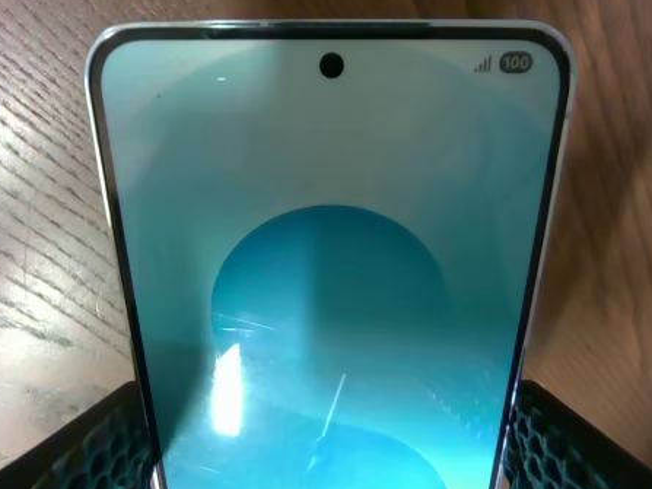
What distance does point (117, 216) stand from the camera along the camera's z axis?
7.3cm

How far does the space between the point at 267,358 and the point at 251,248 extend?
0.069 feet

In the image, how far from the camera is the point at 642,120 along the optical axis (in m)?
0.22

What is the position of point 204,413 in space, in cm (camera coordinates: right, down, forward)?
(-2.3, 3.2, 8.8)

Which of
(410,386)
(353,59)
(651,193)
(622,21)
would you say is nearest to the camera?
(353,59)

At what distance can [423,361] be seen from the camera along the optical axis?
8.4 cm

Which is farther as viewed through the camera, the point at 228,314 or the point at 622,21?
the point at 622,21

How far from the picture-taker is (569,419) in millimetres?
81

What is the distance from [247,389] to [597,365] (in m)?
0.29

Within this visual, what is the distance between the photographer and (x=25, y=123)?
15.1cm

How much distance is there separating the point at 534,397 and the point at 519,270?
2.9cm

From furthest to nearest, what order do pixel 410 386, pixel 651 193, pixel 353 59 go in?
pixel 651 193
pixel 410 386
pixel 353 59

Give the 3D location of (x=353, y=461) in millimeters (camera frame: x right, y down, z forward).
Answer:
(5, 43, 93)

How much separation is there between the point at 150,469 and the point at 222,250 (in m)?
0.05

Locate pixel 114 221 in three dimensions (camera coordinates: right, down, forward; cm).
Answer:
(-3.3, -0.4, 7.3)

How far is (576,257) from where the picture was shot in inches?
9.80

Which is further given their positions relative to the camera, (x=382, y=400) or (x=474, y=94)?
(x=382, y=400)

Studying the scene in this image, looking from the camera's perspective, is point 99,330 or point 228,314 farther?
point 99,330

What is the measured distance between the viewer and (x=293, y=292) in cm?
7.8

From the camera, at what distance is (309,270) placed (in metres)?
0.08

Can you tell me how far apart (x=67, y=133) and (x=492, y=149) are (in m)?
0.14

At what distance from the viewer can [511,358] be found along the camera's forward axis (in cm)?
8.4
